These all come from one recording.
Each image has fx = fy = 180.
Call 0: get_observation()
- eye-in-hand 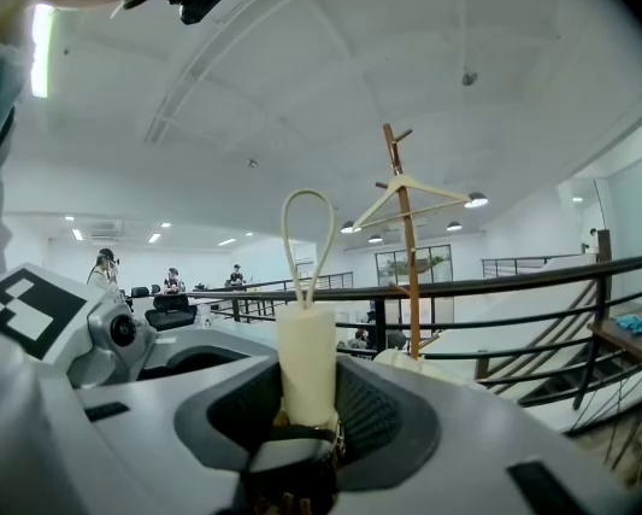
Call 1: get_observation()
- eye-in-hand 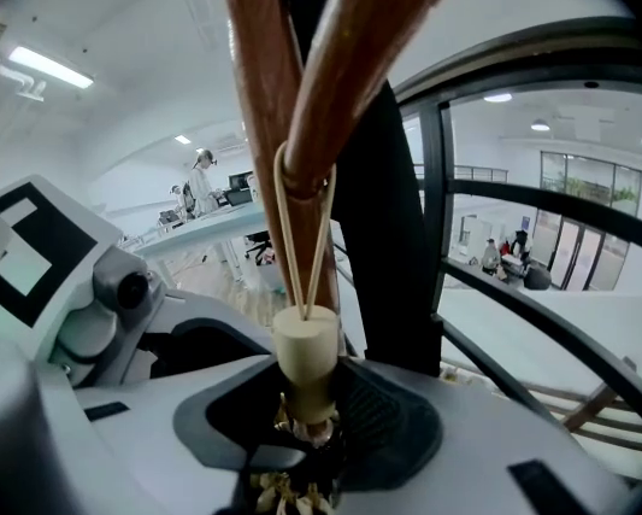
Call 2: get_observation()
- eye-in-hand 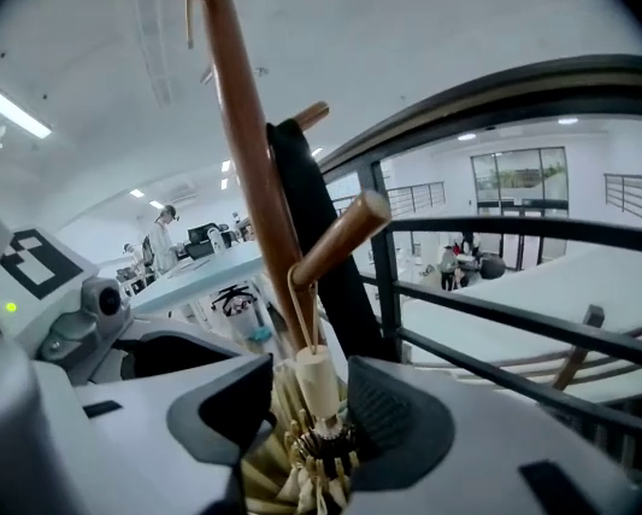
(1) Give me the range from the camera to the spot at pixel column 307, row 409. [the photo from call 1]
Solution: It's roughly 3.4 inches from the lens.
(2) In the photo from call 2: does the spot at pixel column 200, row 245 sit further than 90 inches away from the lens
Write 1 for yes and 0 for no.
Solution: 0
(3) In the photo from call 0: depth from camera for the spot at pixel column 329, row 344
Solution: Approximately 3.5 inches.
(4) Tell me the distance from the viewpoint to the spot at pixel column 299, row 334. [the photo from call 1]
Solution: Roughly 3.1 inches.
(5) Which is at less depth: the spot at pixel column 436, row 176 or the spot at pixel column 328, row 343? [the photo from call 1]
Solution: The spot at pixel column 328, row 343 sits closer.
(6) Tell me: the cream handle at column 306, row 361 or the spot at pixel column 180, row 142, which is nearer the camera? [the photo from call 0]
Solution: That would be the cream handle at column 306, row 361.
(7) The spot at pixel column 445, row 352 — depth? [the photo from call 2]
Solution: It's roughly 18.3 inches from the lens.
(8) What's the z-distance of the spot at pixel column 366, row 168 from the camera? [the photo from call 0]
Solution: Maybe 148.8 inches.
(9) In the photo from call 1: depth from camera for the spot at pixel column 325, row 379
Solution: I'd say 3.3 inches.
